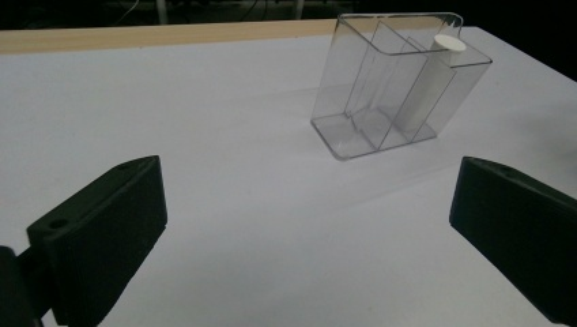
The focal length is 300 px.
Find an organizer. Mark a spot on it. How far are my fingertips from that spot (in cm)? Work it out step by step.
Where the fingertips would meet: pixel (315, 168), depth ≈ 11.2 cm
Organizer: pixel (403, 71), depth ≈ 20.4 cm
Ahead = object depth - fingertip depth = 20.4 - 11.2 = 9.2 cm
Right of the fingertips ≈ 7.0 cm
Down from the fingertips ≈ -6.6 cm
Distance = √(ahead² + right² + down²) = √(9.2² + 7.0² + (-6.6)²) = 13.3 cm
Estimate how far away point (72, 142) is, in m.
0.229
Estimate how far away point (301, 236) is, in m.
0.205
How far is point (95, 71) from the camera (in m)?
0.292
